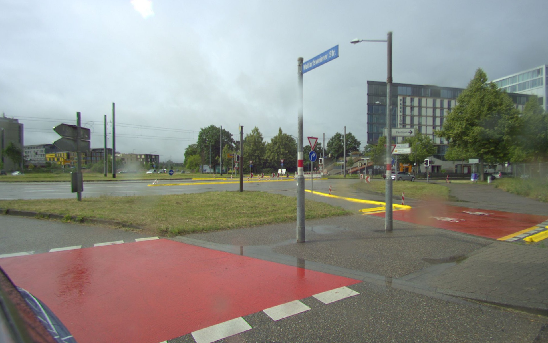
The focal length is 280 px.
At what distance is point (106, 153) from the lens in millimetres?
41003

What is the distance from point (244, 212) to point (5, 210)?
25.0 ft

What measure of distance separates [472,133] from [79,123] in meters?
40.1

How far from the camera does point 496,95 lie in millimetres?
38043

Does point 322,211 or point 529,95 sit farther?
point 529,95

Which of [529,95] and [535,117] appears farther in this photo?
[529,95]

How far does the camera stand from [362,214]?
8.90 meters

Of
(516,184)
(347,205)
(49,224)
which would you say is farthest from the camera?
(516,184)

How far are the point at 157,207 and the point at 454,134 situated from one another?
3939cm

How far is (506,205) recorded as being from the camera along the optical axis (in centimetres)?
1171

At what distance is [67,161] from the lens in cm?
7970

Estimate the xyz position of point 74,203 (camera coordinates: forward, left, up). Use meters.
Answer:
(10.27, 7.05, -1.16)

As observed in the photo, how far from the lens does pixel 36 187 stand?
19.8m

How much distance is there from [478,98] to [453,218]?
36180 mm

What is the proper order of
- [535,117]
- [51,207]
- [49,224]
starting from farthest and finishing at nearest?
[535,117] > [51,207] > [49,224]

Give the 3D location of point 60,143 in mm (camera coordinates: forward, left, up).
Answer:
(10354, 7590, 966)

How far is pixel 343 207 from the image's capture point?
31.6 ft

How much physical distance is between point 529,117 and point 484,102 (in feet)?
15.8

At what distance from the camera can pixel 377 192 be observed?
18.0 meters

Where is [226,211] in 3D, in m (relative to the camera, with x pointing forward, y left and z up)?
(8.52, 1.29, -1.20)

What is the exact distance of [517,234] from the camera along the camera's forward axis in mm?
6282

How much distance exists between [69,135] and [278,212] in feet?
27.9

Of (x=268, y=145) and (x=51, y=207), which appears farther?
(x=268, y=145)
